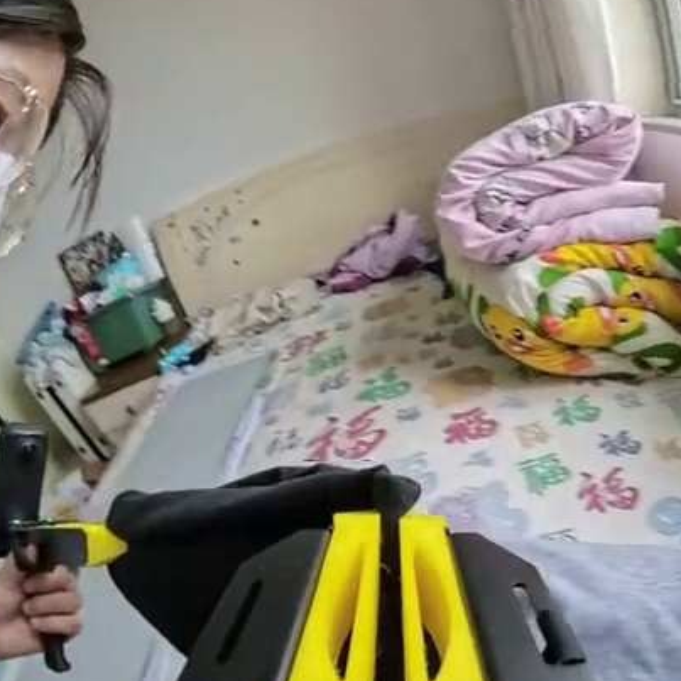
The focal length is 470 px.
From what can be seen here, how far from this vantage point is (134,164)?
230.3 centimetres

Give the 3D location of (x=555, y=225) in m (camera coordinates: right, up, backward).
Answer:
(0.436, 0.268, -0.972)

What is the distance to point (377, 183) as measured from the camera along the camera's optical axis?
2138 millimetres

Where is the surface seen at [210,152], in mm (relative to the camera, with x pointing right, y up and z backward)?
(-601, 906, -2235)

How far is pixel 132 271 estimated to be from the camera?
234.8 cm

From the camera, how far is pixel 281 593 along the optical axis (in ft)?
0.27

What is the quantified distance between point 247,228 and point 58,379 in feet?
3.78

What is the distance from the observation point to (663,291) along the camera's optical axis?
90.9cm

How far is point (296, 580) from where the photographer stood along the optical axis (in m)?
0.09

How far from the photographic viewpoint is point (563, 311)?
93.9 centimetres

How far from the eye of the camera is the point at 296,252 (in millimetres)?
2282

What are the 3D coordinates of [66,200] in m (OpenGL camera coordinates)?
(-1.430, 0.846, -2.404)

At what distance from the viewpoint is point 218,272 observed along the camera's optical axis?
2374mm

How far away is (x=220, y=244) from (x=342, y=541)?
236.9 cm

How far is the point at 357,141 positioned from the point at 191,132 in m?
0.77
